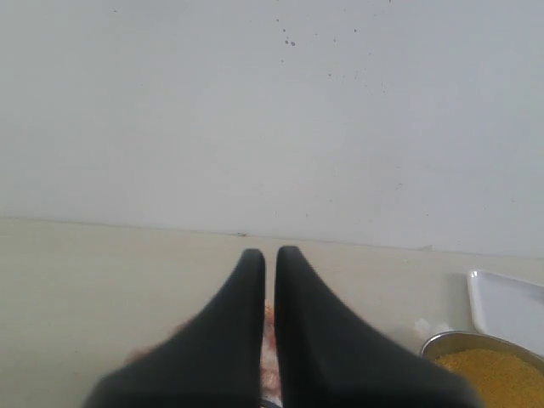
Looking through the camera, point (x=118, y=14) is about 0.579 m away.
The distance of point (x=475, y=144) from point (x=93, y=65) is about 0.603 m.
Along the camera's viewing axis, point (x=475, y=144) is 0.689 m out.
